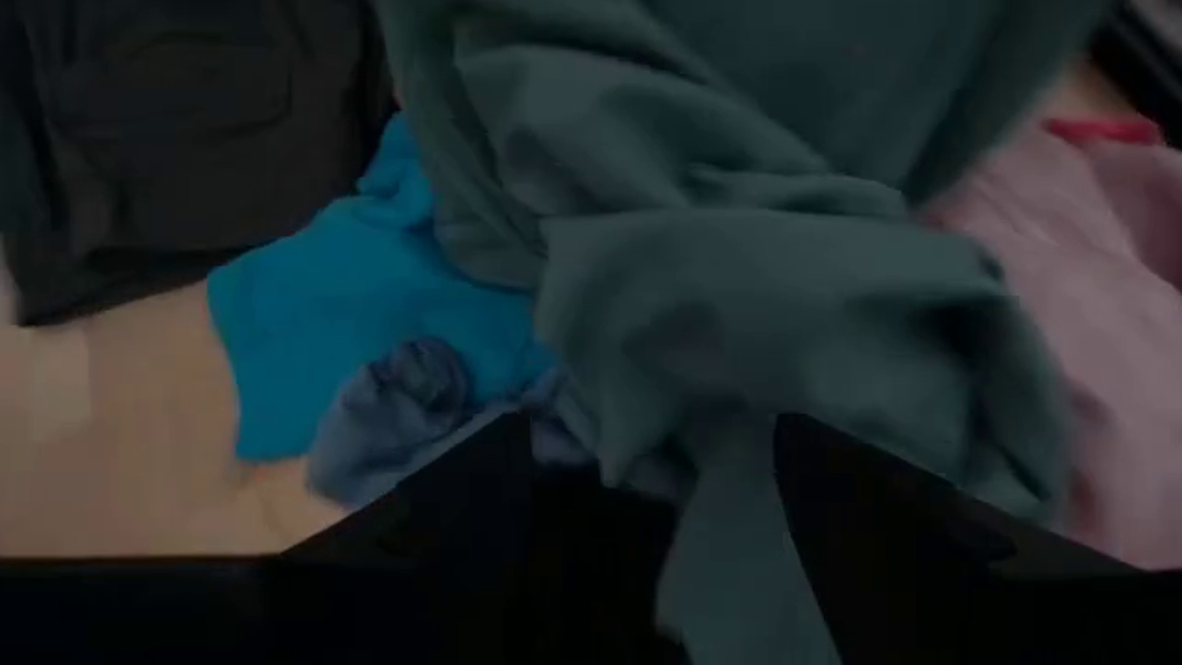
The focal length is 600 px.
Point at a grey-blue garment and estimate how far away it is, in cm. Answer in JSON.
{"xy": [399, 416], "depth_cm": 27.9}
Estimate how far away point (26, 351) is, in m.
0.365
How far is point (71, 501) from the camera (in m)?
0.331
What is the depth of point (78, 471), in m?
0.336
